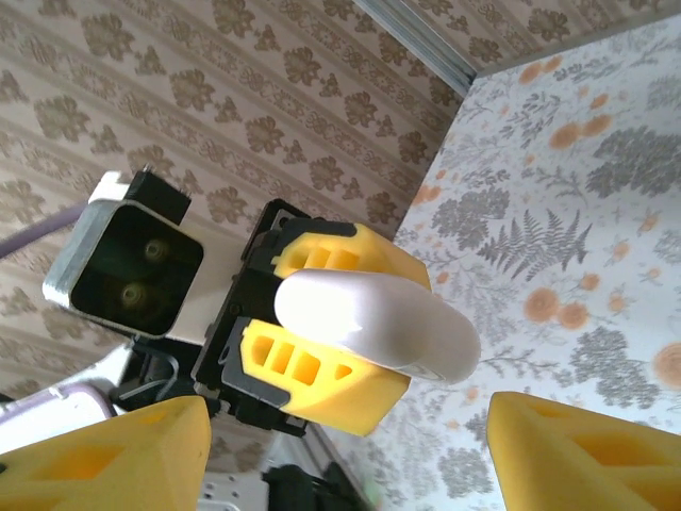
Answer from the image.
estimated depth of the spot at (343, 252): 0.15 metres.
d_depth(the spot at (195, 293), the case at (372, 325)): 0.09 metres.
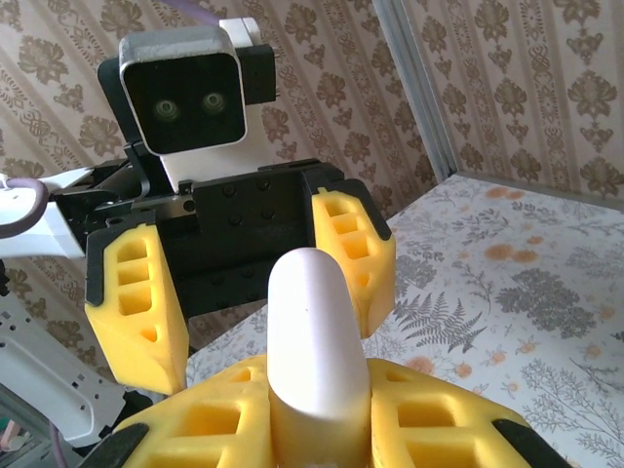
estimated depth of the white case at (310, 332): 0.08 metres.
